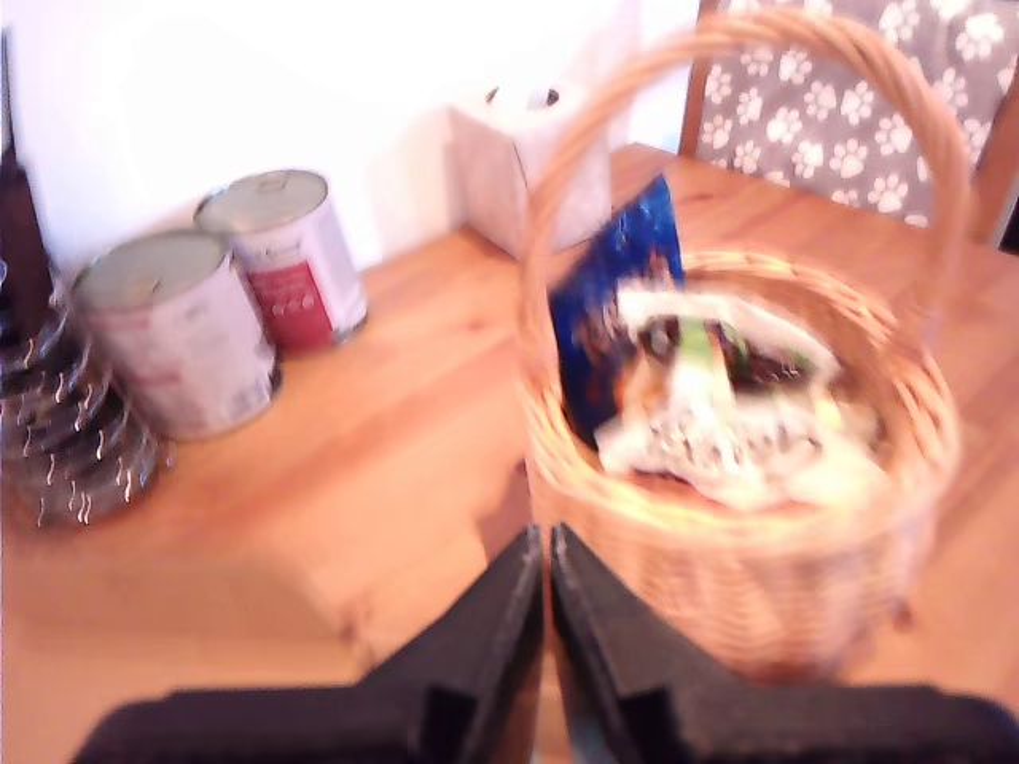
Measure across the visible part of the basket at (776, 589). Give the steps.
Physical size ≈ 18.2 cm
Edge pixels: (519, 332), (924, 349)
Apparent size = √((924 - 519)² + (349 - 332)²) = 405 px
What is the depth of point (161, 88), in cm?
50.8
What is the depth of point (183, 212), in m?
0.556
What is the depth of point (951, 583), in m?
0.361
